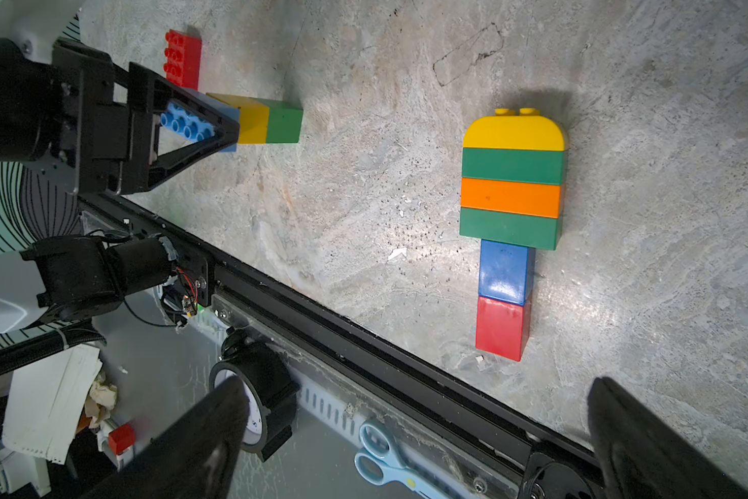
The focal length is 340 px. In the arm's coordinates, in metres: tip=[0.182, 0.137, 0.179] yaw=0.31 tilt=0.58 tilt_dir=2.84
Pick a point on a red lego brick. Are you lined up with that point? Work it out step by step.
Red lego brick: at (503, 318)
Going straight down, the gripper lands at: (521, 258)
Offset right in the image ≈ -0.010 m
Offset up in the image ≈ -0.041 m
Image right, in the arm's axes = (cos(yaw), sin(yaw)) = (cos(0.31), sin(0.31)) = (0.952, 0.305)
Image up, in the arm's axes = (-sin(yaw), cos(yaw)) = (-0.305, 0.952)
Move = offset right × image right + offset up × image up = -0.010 × (0.952, 0.305) + (-0.041) × (-0.305, 0.952) = (0.003, -0.042) m
Target = tip + move = (0.182, 0.137) + (0.003, -0.042) = (0.185, 0.095) m
Length of the move = √(0.003² + (-0.042)²) = 0.042 m
Lined up (within 0.02 m)? 0.042 ≥ 0.02, so no
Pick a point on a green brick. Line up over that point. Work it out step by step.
Green brick: at (531, 231)
Going straight down, the gripper lands at: (521, 258)
Offset right in the image ≈ 0.005 m
Offset up in the image ≈ 0.017 m
Image right, in the arm's axes = (cos(yaw), sin(yaw)) = (cos(0.31), sin(0.31)) = (0.952, 0.305)
Image up, in the arm's axes = (-sin(yaw), cos(yaw)) = (-0.305, 0.952)
Move = offset right × image right + offset up × image up = 0.005 × (0.952, 0.305) + 0.017 × (-0.305, 0.952) = (0.000, 0.018) m
Target = tip + move = (0.182, 0.137) + (0.000, 0.018) = (0.182, 0.155) m
Length of the move = √(0.000² + 0.018²) = 0.018 m
Already lined up (within 0.02 m)? 0.018 < 0.02, so yes
